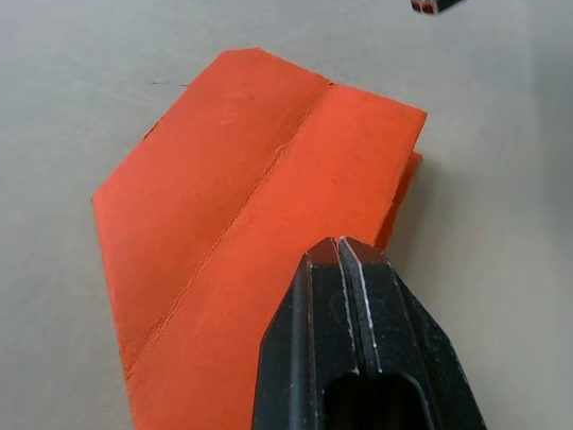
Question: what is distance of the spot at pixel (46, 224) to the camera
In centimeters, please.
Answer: Approximately 12.2 cm.

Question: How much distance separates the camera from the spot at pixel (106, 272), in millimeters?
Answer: 111 mm from the camera.

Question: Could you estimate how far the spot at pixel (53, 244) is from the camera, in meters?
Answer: Close to 0.119 m.

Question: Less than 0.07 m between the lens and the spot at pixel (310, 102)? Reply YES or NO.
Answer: NO

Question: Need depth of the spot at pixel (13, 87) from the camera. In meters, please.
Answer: The camera is 0.150 m from the spot at pixel (13, 87).

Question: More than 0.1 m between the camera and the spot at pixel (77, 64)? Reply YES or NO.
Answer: YES

